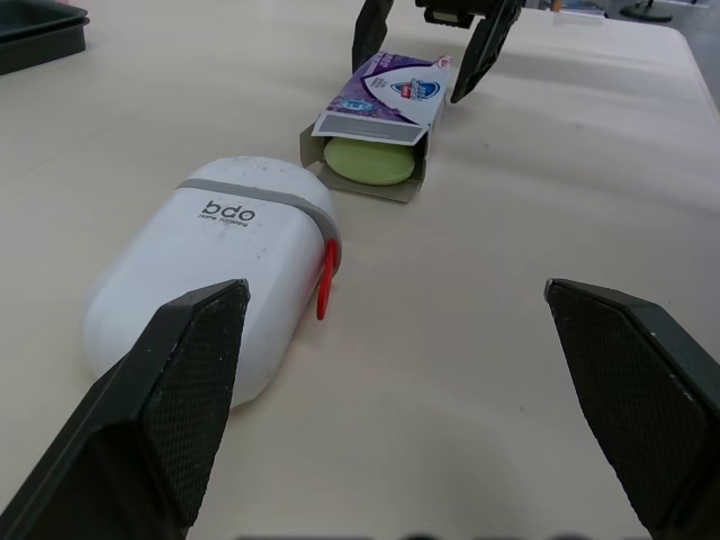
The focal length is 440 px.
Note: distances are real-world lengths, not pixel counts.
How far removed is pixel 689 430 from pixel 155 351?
77 mm

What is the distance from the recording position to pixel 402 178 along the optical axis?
0.25 metres

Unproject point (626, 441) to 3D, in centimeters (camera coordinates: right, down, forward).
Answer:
(4.5, 2.9, 7.3)

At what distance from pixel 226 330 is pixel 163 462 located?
1.21 inches

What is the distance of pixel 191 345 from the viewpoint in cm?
7.0

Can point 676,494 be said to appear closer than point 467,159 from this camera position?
Yes

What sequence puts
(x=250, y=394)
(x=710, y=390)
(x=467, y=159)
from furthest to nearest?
(x=467, y=159), (x=250, y=394), (x=710, y=390)

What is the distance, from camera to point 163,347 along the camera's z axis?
0.07 m

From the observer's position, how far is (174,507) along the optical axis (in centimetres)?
6.5

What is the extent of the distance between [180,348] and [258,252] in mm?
86

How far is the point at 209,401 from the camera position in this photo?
0.08 metres

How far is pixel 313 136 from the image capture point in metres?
0.25

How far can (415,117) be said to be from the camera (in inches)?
9.68

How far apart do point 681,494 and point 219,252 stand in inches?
5.30

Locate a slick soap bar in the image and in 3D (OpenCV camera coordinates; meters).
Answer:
(369, 163), at (0.005, -0.059, 0.244)

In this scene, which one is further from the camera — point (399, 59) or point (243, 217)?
point (399, 59)

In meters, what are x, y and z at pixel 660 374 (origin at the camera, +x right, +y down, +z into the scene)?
(0.045, 0.016, 0.065)

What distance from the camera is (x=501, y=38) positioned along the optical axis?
29.2 cm
